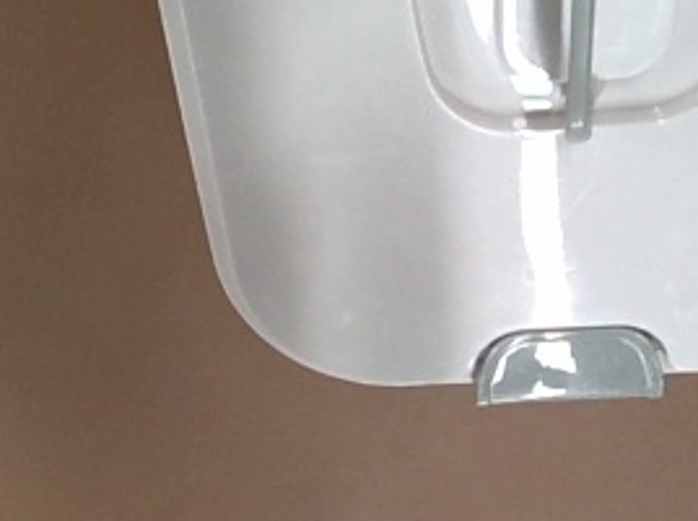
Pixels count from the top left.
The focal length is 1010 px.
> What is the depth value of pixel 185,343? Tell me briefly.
Somewhere near 55.0 cm.
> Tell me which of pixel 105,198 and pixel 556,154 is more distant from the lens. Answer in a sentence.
Pixel 105,198, it's more distant.
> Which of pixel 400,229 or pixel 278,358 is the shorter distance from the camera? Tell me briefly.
Pixel 400,229, I think.
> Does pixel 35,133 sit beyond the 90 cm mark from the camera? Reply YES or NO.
NO.
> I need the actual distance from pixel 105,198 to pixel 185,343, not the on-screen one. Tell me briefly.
Around 9.5 cm, point to point.
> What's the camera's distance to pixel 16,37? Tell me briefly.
46.0 cm.
